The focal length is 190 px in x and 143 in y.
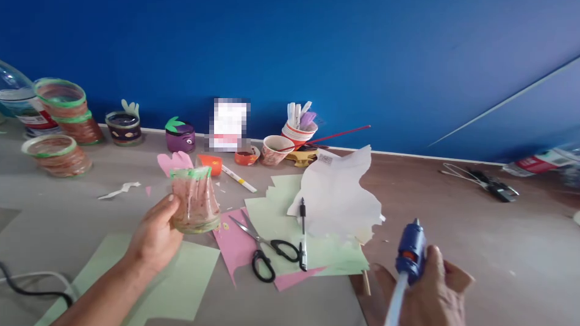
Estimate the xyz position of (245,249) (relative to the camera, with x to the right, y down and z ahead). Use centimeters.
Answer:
(-7.3, 18.6, 31.7)

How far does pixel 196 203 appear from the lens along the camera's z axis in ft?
0.792

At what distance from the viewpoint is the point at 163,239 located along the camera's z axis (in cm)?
21.2

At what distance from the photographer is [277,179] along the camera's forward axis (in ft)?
1.510

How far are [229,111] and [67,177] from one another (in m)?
0.364

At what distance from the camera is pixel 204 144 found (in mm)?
427

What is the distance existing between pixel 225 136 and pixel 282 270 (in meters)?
0.350

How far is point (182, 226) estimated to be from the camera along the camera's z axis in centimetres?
23.3

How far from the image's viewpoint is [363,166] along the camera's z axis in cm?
51.8

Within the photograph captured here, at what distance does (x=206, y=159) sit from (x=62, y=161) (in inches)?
9.34

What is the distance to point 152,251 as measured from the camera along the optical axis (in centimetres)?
20.0

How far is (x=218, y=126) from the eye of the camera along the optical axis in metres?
0.424

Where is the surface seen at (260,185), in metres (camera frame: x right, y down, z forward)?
(-0.067, 0.066, 0.428)

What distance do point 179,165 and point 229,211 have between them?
6.06 inches

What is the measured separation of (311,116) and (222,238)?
0.376 meters

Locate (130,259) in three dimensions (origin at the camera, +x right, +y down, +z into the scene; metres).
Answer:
(-0.175, 0.144, 0.189)

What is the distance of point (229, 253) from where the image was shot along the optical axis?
0.303 metres
